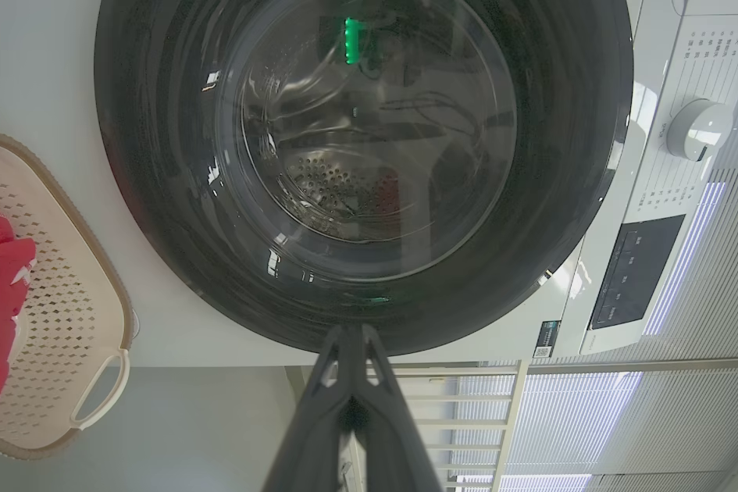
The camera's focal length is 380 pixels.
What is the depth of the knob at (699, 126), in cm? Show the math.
Physical span ≈ 5.6 cm
Endpoints: (689, 159), (709, 100)
Apparent span = √((709 - 689)² + (159 - 100)²) = 62 px
Distance from the camera = focal length · physical span / apparent span = 380 · 5.6 / 62 = 34.3 cm
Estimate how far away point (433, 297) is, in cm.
43.5
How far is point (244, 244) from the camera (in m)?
0.427
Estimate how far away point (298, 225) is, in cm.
46.1
